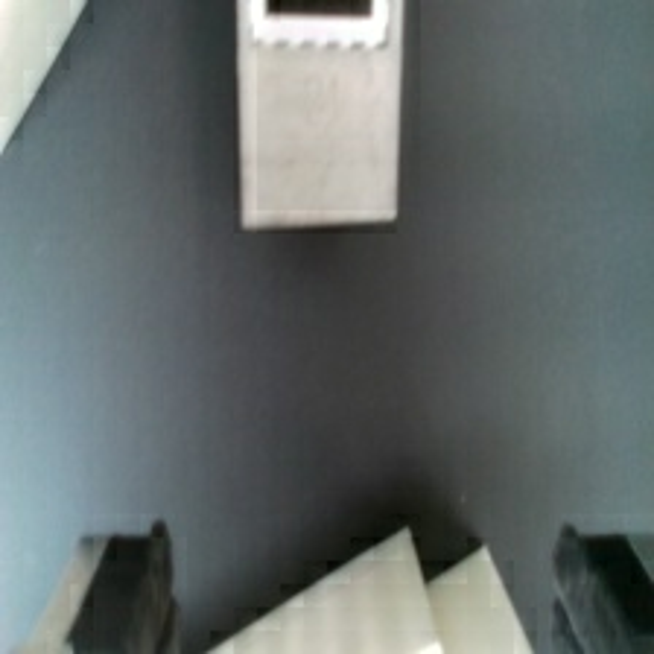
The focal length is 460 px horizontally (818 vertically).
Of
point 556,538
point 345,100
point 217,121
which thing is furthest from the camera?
point 556,538

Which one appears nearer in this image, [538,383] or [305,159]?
[305,159]

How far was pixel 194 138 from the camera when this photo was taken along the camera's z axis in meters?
0.11

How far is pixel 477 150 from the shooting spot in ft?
0.39

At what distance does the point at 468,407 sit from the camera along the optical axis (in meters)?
0.13

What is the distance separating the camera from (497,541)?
0.14m

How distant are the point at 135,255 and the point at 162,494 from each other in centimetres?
3.7

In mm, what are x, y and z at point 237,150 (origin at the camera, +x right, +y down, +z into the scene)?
(-23, -24, 114)

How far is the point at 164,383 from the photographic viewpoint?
12.1 cm

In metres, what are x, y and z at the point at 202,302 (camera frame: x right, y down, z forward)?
(-0.033, -0.003, 0.119)

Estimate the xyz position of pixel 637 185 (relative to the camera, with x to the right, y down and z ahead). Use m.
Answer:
(0.083, -0.021, 0.126)

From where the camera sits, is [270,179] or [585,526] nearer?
[270,179]

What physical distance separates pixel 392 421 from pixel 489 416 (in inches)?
1.10

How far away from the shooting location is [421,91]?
117mm

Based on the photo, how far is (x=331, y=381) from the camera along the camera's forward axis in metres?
0.13

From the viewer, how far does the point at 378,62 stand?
85 mm

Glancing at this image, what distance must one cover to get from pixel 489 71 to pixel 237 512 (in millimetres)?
94

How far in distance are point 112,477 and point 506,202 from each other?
0.370ft

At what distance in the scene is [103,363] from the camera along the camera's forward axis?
0.12 m

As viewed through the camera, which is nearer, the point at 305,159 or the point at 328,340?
the point at 305,159

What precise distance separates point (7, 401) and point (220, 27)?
76 mm

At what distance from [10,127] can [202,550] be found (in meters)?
0.08

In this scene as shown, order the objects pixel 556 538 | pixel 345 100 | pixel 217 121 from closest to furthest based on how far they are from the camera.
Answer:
1. pixel 345 100
2. pixel 217 121
3. pixel 556 538
